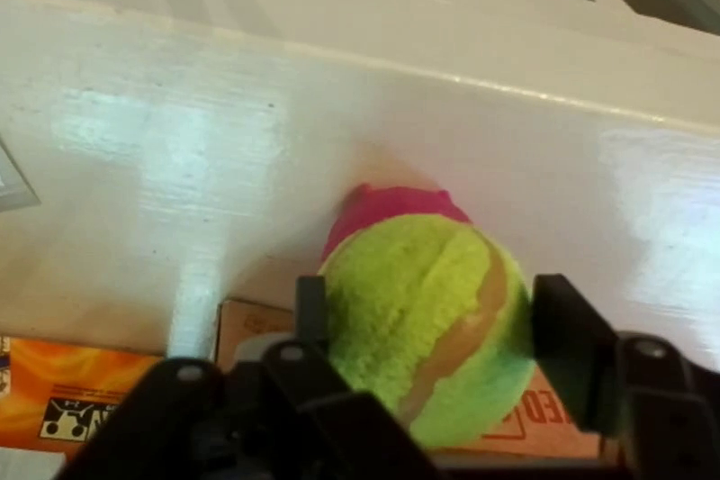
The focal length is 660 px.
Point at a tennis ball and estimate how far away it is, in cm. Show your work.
Pixel: (427, 297)
Opposite edges: (419, 214), (439, 446)
Size in pixels = √((439 − 419)² + (446 − 214)²) = 233 px
Actual size ≈ 5.8 cm
Distance from the camera = focal length × actual size ÷ size in pixels = 660 × 5.8 ÷ 233 = 16.4 cm
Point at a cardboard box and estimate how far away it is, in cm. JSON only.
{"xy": [535, 432], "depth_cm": 25.7}
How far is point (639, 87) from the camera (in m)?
0.224
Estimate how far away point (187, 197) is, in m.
0.226
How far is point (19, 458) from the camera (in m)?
0.224
